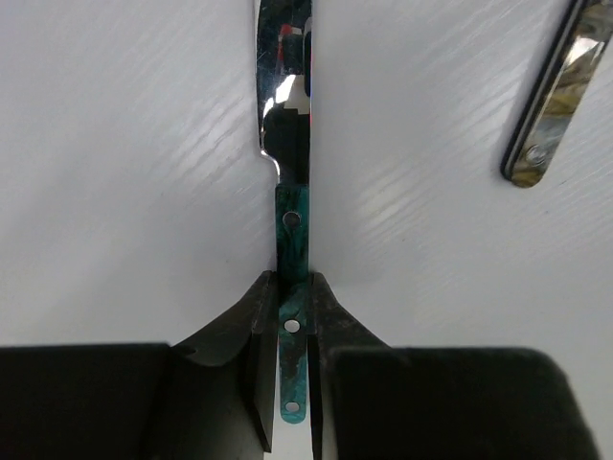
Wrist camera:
> farther from camera: the point at (222, 71) or the point at (138, 247)?
The point at (138, 247)
> Tell me how far into the scene the point at (257, 377) sits, measured from the camera. Roughly is fine.
79 mm
> Can you tell me which is farther away, the point at (395, 121) or the point at (433, 440)?
The point at (395, 121)
